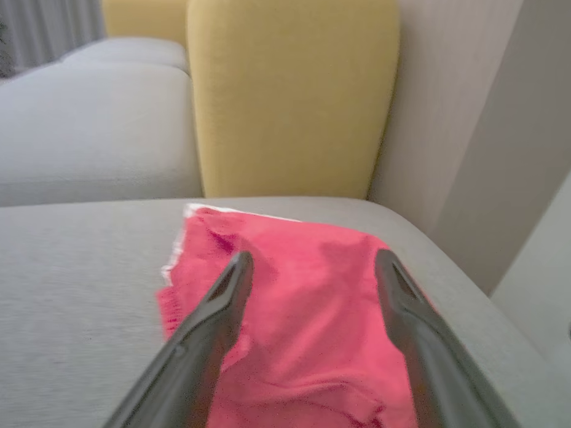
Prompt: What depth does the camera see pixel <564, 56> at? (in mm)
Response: 353 mm

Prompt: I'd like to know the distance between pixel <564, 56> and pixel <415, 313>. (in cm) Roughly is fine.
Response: 47 cm

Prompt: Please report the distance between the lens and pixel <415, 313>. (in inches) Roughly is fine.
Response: 3 in

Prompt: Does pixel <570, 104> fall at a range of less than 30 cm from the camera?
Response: no

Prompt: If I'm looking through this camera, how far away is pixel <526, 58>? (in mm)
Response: 341 mm

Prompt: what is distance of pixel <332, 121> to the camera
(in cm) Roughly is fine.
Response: 48 cm

